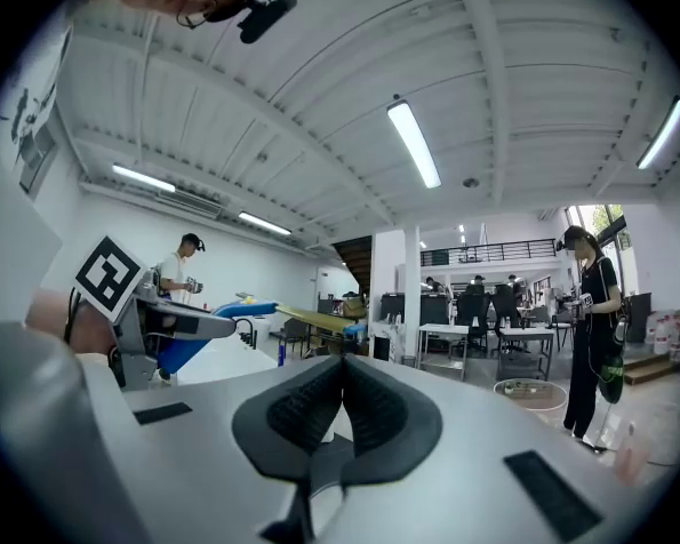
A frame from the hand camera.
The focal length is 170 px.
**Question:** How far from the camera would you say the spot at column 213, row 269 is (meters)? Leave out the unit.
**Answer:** 4.11

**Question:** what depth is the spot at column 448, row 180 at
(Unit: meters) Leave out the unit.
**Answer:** 2.27

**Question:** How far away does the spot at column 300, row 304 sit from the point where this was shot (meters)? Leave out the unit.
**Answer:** 6.11

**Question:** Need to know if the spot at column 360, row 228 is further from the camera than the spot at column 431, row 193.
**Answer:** yes

